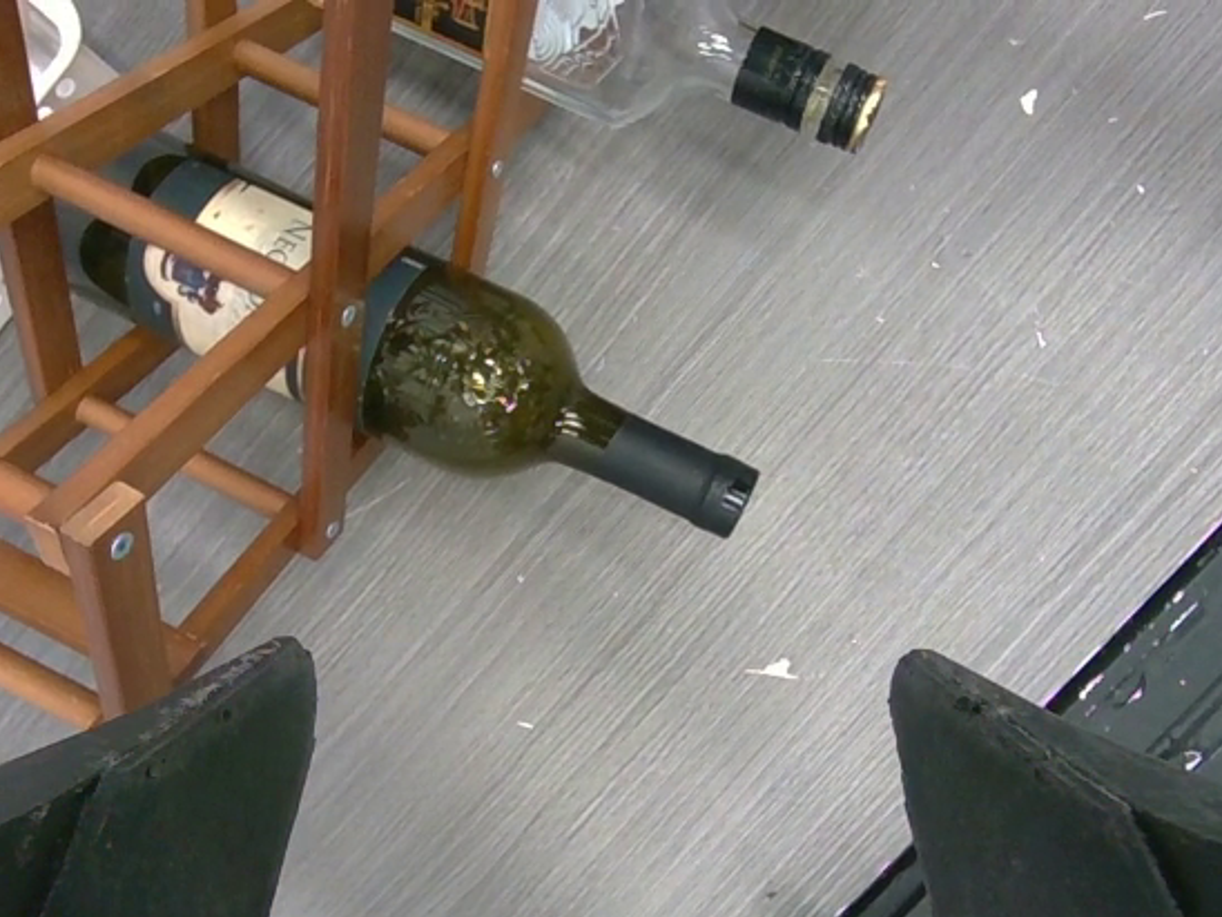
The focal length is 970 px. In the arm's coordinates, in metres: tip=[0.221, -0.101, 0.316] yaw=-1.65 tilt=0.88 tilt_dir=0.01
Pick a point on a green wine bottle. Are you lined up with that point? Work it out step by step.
Green wine bottle: at (478, 369)
Going straight down, the gripper lands at: (677, 583)
Error right in the image ≈ -0.067 m
Error up in the image ≈ 0.080 m
Image right, in the arm's axes = (cos(yaw), sin(yaw)) = (cos(-1.65), sin(-1.65)) = (-0.079, -0.997)
Image up, in the arm's axes = (-sin(yaw), cos(yaw)) = (0.997, -0.079)
Move = error right · image right + error up · image up = -0.067 · (-0.079, -0.997) + 0.080 · (0.997, -0.079) = (0.085, 0.060) m
Goal = tip + move = (0.221, -0.101) + (0.085, 0.060) = (0.306, -0.041) m
Length of the move = √(0.085² + 0.060²) = 0.104 m
Lined up (within 0.02 m)? 0.104 ≥ 0.02, so no
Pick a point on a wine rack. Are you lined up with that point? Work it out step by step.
Wine rack: at (340, 134)
Going straight down, the gripper lands at: (677, 583)
Error right in the image ≈ -0.080 m
Error up in the image ≈ 0.125 m
Image right, in the arm's axes = (cos(yaw), sin(yaw)) = (cos(-1.65), sin(-1.65)) = (-0.079, -0.997)
Image up, in the arm's axes = (-sin(yaw), cos(yaw)) = (0.997, -0.079)
Move = error right · image right + error up · image up = -0.080 · (-0.079, -0.997) + 0.125 · (0.997, -0.079) = (0.131, 0.070) m
Goal = tip + move = (0.221, -0.101) + (0.131, 0.070) = (0.352, -0.031) m
Length of the move = √(0.131² + 0.070²) = 0.149 m
Lined up (within 0.02 m)? 0.149 ≥ 0.02, so no
